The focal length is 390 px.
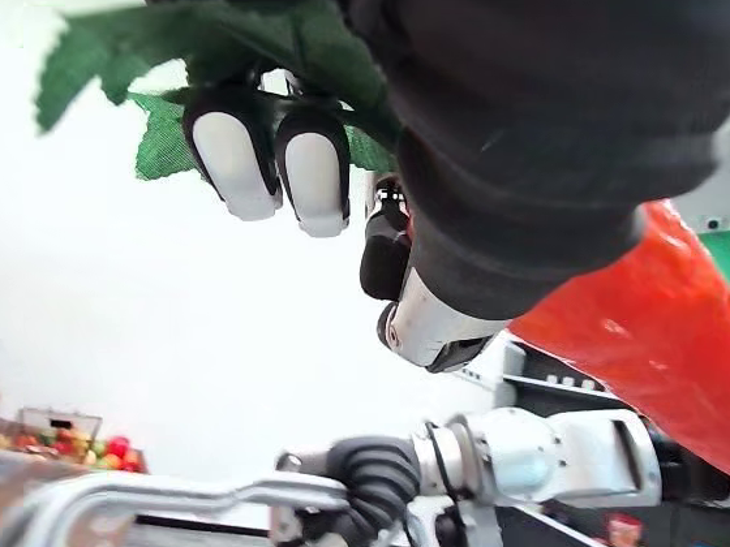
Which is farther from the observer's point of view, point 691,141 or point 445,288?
point 445,288

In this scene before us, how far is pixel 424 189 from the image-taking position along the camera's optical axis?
79 millimetres

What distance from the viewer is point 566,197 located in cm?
6.4

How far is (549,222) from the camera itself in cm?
7.5

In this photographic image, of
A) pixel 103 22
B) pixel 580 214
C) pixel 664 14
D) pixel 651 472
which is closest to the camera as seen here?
pixel 664 14

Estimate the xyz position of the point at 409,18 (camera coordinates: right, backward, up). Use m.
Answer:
(0.006, -0.055, 0.035)

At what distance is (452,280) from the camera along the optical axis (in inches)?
3.94

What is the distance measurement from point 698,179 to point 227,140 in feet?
0.361

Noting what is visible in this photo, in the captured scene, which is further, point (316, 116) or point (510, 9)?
point (316, 116)

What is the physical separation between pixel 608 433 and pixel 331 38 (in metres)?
0.347

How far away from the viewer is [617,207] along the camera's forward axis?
0.228 feet

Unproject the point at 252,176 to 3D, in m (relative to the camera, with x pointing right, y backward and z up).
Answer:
(-0.036, -0.129, 0.031)

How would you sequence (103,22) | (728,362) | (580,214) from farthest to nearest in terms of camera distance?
1. (728,362)
2. (103,22)
3. (580,214)

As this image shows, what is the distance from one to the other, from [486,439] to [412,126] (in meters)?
0.277

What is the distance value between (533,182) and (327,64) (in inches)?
2.34

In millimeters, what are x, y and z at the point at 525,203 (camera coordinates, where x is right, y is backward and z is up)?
(28, -68, 12)

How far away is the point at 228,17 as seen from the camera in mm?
82

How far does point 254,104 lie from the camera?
11.7 cm

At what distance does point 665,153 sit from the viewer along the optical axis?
0.191 ft

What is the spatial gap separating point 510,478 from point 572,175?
28.0 cm

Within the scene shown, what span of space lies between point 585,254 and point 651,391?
146 mm

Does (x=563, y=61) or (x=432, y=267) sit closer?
(x=563, y=61)

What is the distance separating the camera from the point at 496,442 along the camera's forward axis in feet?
0.936
